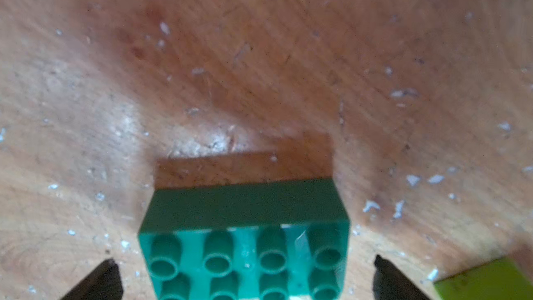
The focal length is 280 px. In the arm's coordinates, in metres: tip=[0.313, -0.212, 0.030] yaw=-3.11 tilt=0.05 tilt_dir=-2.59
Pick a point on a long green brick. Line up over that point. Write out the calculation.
Long green brick: pixel (244, 241)
Going straight down, the gripper lands at: (243, 273)
Offset right in the image ≈ 0.001 m
Offset up in the image ≈ 0.017 m
Image right, in the arm's axes = (cos(yaw), sin(yaw)) = (cos(-3.11), sin(-3.11)) = (-1.000, -0.032)
Image up, in the arm's axes = (-sin(yaw), cos(yaw)) = (0.032, -1.000)
Move = offset right × image right + offset up × image up = 0.001 × (-1.000, -0.032) + 0.017 × (0.032, -1.000) = (0.000, -0.017) m
New position = tip + move = (0.313, -0.212) + (0.000, -0.017) = (0.313, -0.229) m
Distance to move = √(0.000² + (-0.017)²) = 0.017 m
Already lined up (within 0.02 m)? 0.017 < 0.02, so yes
